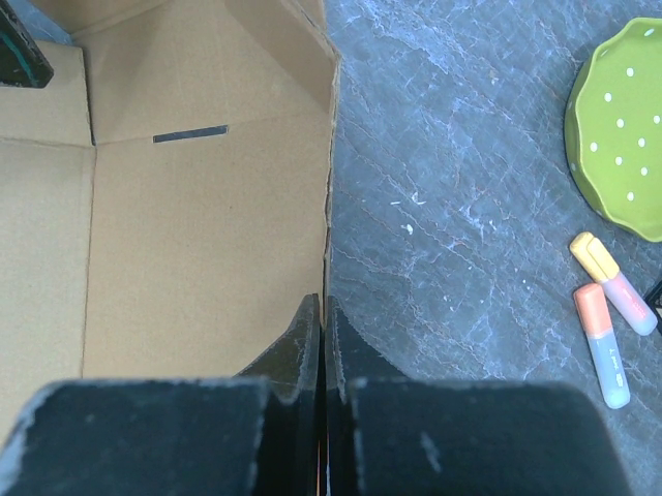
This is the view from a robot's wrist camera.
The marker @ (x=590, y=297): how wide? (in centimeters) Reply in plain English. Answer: Best guess: 2.2 cm.
